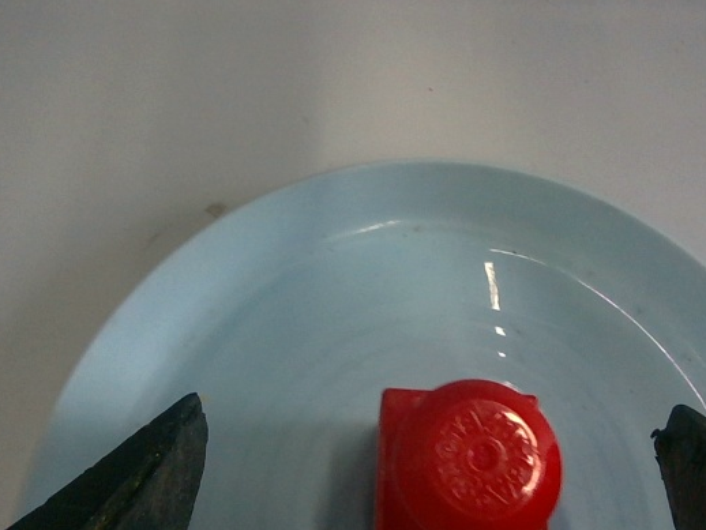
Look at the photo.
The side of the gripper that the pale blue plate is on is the left.
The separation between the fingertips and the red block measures 2 centimetres.
